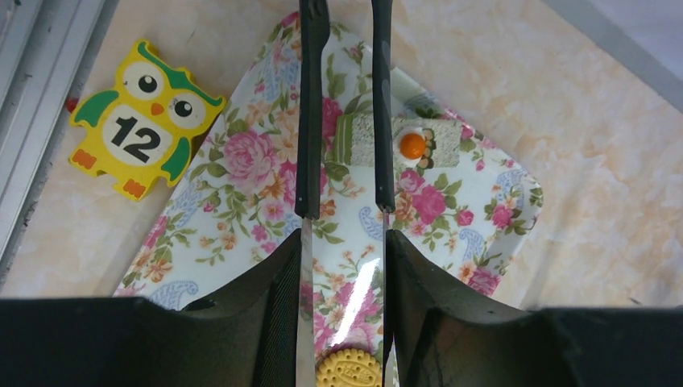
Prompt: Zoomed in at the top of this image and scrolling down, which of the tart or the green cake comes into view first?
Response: the green cake

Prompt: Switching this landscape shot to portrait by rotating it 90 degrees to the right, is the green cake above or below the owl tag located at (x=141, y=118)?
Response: below

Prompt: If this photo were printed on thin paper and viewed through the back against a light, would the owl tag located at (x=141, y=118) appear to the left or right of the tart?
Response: right

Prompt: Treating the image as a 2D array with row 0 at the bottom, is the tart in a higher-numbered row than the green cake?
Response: no

